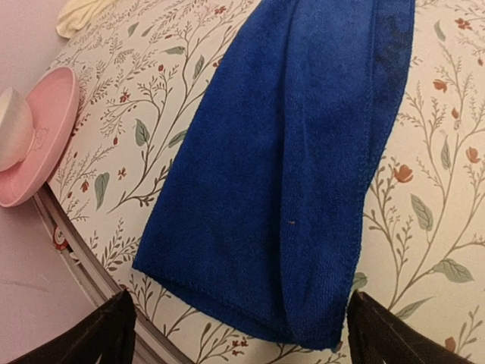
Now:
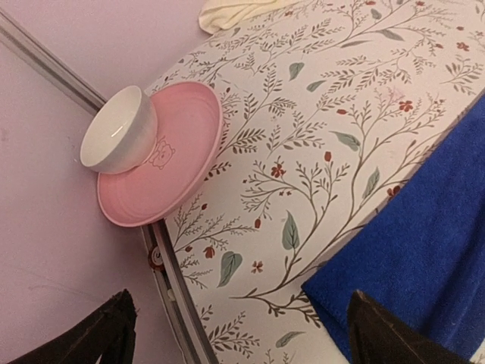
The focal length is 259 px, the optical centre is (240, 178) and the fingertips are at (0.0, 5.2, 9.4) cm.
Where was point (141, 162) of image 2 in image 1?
[25, 153]
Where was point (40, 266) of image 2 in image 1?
out of view
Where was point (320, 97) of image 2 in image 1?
[152, 35]
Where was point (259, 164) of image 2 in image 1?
[110, 101]
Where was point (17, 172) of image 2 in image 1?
out of view
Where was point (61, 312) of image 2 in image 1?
out of view
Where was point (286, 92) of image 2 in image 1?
[126, 45]
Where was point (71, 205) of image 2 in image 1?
out of view
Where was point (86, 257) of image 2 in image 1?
out of view
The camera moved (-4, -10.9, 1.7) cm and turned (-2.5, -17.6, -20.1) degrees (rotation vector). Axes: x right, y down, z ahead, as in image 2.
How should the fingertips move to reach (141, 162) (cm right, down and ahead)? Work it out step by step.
In image 1: (25, 153)
Lens distortion: too large to triangulate
Estimated depth ≈ 31.3 cm
Right of the camera ≈ -12.6 cm
Down from the camera ≈ -2.0 cm
Offset = (right, down, depth) - fingertips = (-12.6, -2.0, 31.3) - (0.0, 5.2, 9.4) = (-12.6, -7.2, 21.9) cm
Between the fingers? no
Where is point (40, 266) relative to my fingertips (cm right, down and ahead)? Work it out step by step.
In image 1: out of view, so can't triangulate
Estimated depth ≈ 16.8 cm
Right of the camera ≈ -17.2 cm
Down from the camera ≈ 7.6 cm
Offset = (right, down, depth) - fingertips = (-17.2, 7.6, 16.8) - (0.0, 5.2, 9.4) = (-17.2, 2.4, 7.4) cm
Between the fingers? no
